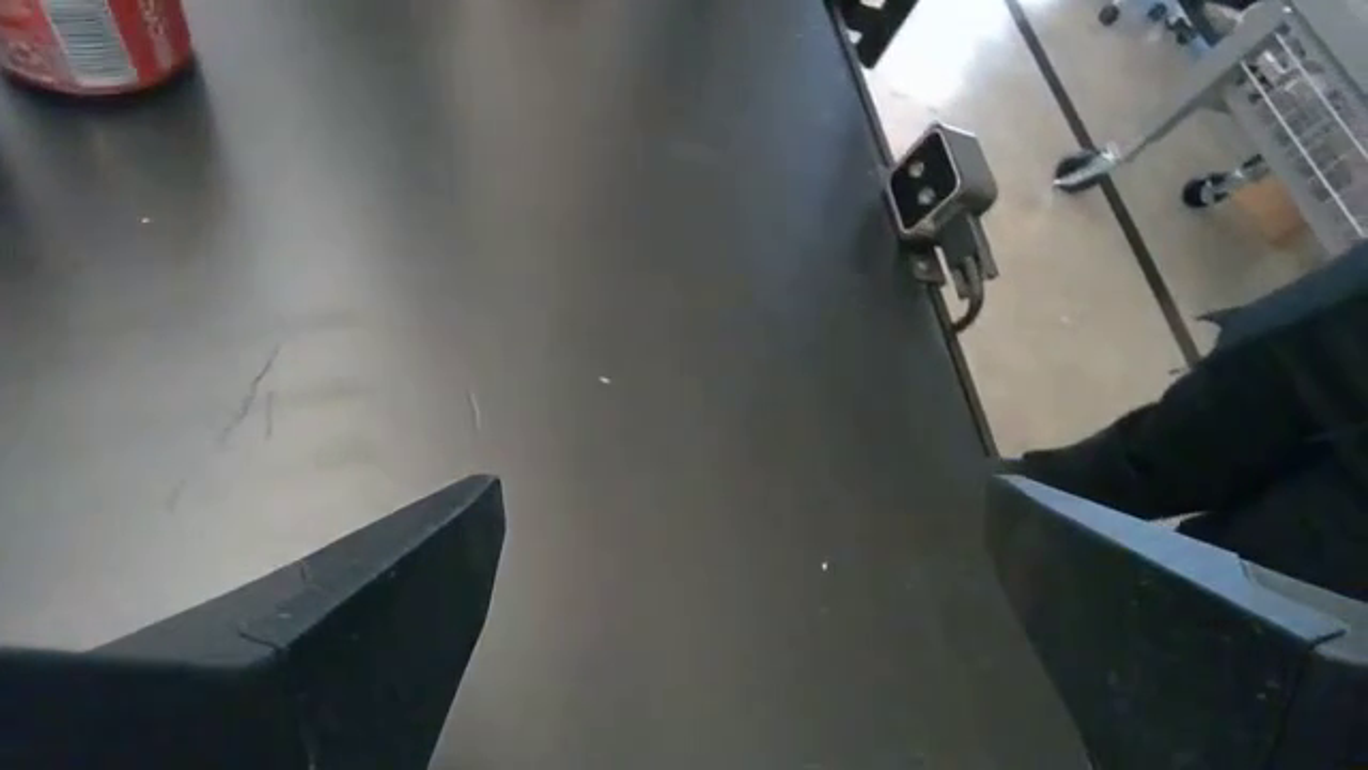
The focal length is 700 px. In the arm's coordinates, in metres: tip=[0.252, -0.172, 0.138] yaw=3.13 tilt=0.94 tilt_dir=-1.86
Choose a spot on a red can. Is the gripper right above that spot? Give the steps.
Red can: at (88, 45)
Spot straight below the gripper: (570, 664)
Offset right in the picture ≈ -0.191 m
Offset up in the picture ≈ 0.184 m
Picture right, in the arm's axes = (cos(yaw), sin(yaw)) = (cos(3.13), sin(3.13)) = (-1.000, 0.012)
Picture up, in the arm's axes = (-sin(yaw), cos(yaw)) = (-0.012, -1.000)
Move = offset right * picture right + offset up * picture up = -0.191 * (-1.000, 0.012) + 0.184 * (-0.012, -1.000) = (0.189, -0.186) m
Target = tip + move = (0.252, -0.172) + (0.189, -0.186) = (0.441, -0.358) m
Distance to move = sqrt(0.189^2 + (-0.186)^2) = 0.265 m
Lined up (within 0.02 m)? 0.265 >= 0.02, so no
